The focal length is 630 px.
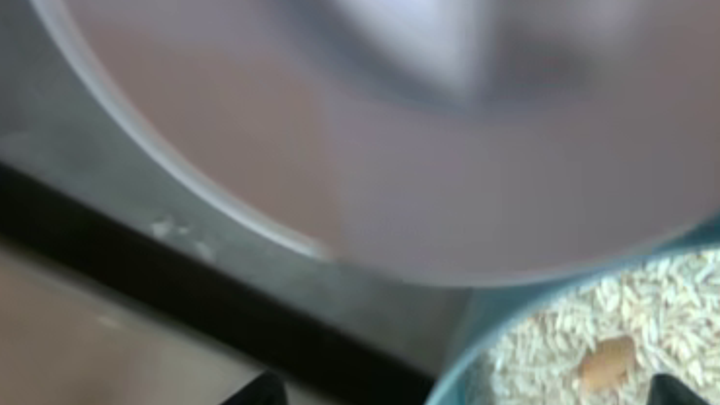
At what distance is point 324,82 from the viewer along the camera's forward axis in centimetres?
12.7

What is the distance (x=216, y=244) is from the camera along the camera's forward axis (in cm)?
16.4

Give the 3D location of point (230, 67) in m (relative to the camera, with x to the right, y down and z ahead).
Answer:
(-0.022, -0.024, 0.117)

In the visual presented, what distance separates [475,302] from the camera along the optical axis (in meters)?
0.152

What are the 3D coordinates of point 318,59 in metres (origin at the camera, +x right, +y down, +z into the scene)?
(-0.008, -0.029, 0.129)

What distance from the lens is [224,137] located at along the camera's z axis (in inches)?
4.29

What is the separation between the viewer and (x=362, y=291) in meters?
0.164

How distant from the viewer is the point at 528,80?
0.431ft

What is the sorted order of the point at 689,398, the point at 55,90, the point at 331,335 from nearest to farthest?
the point at 689,398 < the point at 55,90 < the point at 331,335

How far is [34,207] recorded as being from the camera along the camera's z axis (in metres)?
0.166

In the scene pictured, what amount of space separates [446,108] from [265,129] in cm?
4.0

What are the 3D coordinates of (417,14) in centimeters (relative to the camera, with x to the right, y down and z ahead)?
(1.2, -3.8, 12.9)

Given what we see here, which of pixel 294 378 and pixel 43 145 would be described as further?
pixel 294 378

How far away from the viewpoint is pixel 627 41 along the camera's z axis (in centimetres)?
12.5

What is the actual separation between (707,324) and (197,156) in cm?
12.6

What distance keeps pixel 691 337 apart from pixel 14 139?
0.169m

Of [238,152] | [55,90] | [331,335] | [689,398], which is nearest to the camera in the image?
[689,398]

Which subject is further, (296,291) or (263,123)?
(296,291)

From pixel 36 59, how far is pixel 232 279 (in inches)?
2.60

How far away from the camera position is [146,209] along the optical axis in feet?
0.530

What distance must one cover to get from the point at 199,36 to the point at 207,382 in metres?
0.108

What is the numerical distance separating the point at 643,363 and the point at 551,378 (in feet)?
0.080

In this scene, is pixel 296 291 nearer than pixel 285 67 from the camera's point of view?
No
